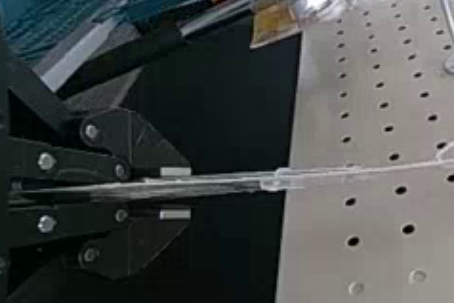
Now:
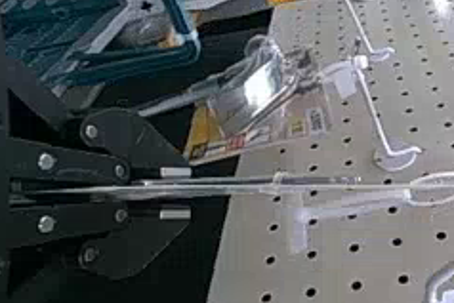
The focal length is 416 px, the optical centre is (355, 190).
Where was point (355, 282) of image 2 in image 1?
[451, 175]
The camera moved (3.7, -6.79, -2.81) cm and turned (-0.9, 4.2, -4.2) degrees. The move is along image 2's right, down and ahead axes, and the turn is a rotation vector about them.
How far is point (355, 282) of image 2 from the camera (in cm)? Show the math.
Match in image 1: (451, 175)
Lens distortion: small
Without the rotation = (451, 175) rotated by (0.9, -4.2, 4.2) degrees = (420, 175)
Shift in y = 175 - 282 = -107 px
Pixels from centre = 175 - 190 = -15 px
Depth = (focal length * move down - pixels from centre * move ahead) / shift = (416 * (-6.79) - (-15) * (-2.81)) / (-107) = (-2824.64 - 42.15) / (-107) = -2866.79 / (-107) = 26.8 cm
